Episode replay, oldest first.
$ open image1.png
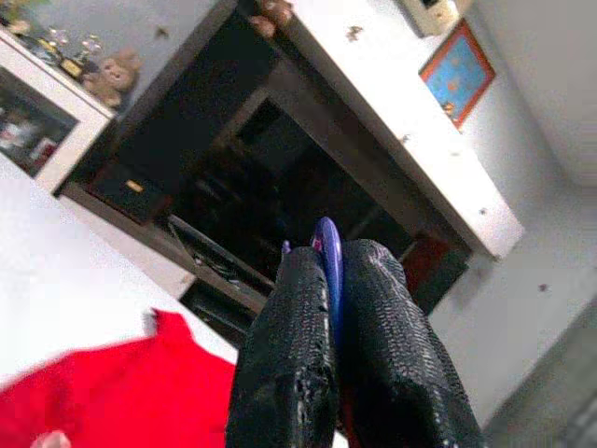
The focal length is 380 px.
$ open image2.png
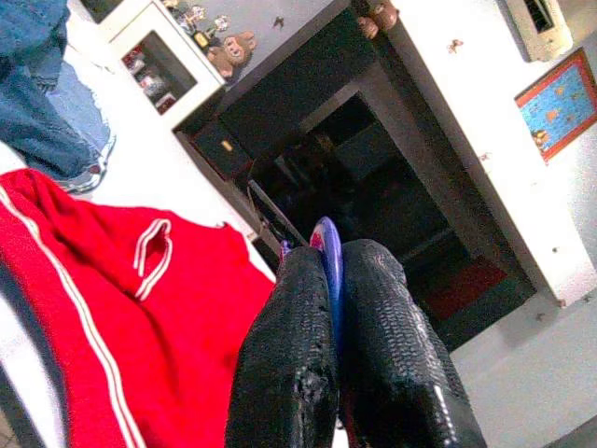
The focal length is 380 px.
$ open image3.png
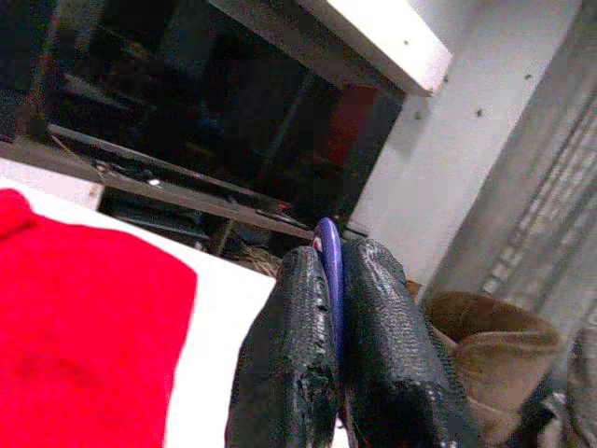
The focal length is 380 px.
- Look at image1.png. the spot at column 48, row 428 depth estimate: 29.2 cm
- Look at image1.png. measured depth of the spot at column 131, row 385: 40.1 cm
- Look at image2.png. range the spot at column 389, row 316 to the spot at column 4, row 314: 25.1 cm
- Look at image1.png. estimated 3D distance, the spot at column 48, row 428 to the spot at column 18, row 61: 118.3 cm
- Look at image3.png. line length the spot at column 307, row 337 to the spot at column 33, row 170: 140.3 cm
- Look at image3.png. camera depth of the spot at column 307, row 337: 6.1 cm
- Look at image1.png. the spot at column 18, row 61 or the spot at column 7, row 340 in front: the spot at column 7, row 340
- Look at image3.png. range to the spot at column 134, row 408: 23.2 cm
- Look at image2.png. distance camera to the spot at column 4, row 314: 22.2 cm
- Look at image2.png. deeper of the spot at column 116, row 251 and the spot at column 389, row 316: the spot at column 116, row 251
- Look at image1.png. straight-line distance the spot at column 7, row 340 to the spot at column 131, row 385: 12.4 cm
